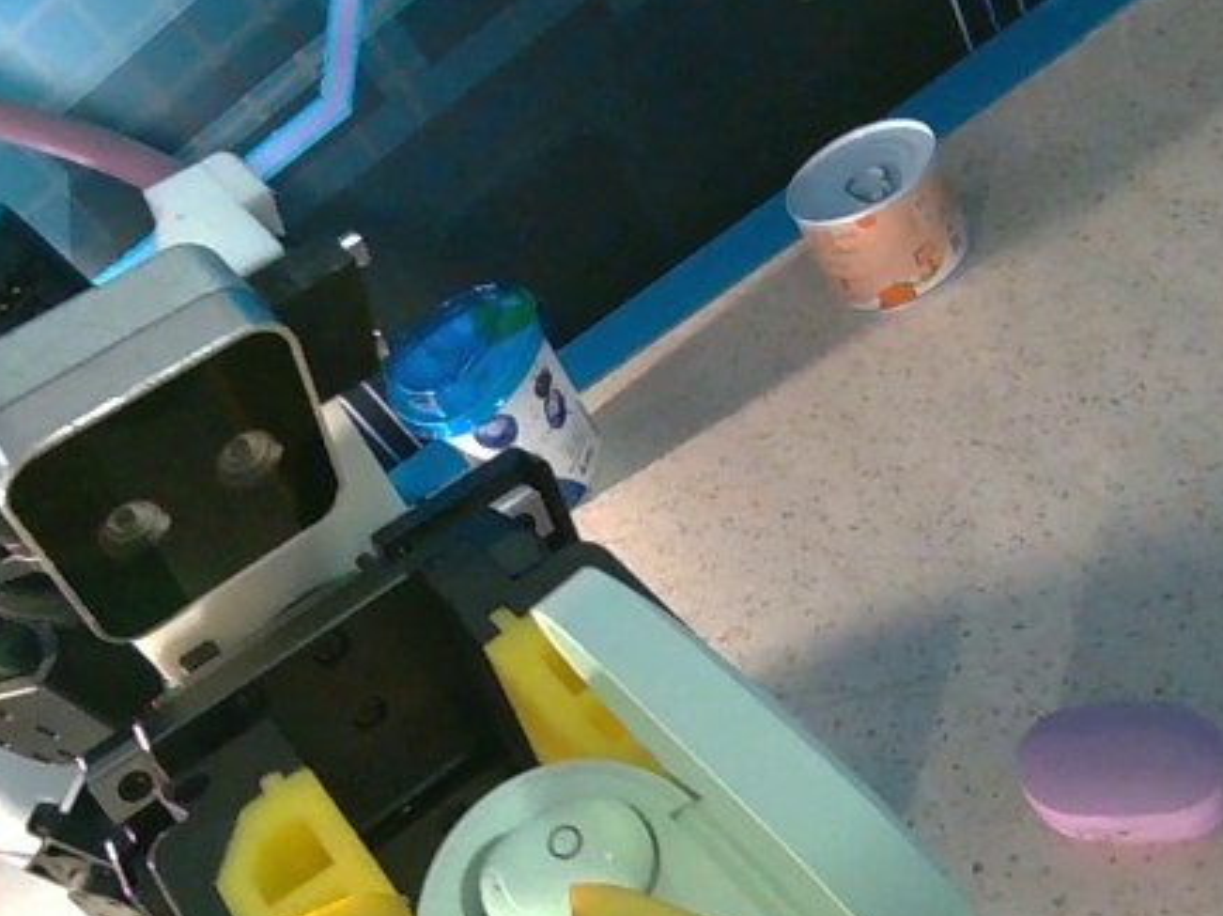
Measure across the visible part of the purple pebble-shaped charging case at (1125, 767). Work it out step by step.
Real size ≈ 4.3 cm
Edge pixels: (1125, 703), (1125, 841)
Apparent size = 841 - 703 = 138 px
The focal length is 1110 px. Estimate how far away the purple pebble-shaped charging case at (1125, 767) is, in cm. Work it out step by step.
Depth = focal length * real size / apparent size = 1110 * 4.3 / 138 = 34.6 cm
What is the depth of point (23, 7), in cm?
56.6
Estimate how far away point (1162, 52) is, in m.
0.57
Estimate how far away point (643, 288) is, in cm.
72.9
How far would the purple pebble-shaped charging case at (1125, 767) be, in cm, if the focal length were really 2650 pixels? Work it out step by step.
Depth = focal length * real size / apparent size = 2650 * 4.3 / 138 = 82.6 cm
